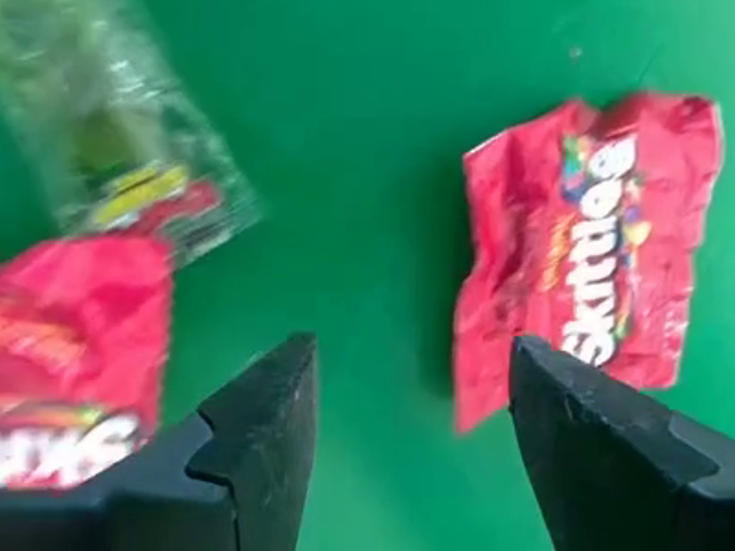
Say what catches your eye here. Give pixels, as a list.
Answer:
- clear wrapper [90,76]

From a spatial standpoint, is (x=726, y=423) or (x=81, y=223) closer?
(x=81, y=223)

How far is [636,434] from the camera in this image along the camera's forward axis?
69 mm

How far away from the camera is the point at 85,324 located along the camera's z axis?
120 millimetres

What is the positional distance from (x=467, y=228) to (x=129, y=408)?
0.09m

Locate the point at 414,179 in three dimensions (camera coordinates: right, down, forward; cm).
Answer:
(1.1, -2.3, 14.0)

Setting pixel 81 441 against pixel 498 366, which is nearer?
pixel 81 441

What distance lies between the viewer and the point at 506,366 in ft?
0.49

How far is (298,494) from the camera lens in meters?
0.09

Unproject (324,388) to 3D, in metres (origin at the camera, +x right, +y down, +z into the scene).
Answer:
(-0.010, 0.027, 0.146)

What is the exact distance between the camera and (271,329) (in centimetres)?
13.9

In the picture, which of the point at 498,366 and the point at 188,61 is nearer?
the point at 188,61

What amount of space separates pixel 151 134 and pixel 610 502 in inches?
4.15

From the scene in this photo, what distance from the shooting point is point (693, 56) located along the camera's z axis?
15.1 centimetres

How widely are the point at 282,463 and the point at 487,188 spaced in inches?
3.28

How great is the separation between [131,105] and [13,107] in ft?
0.07

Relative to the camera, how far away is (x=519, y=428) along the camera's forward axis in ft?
0.33

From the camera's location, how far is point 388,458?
155 mm
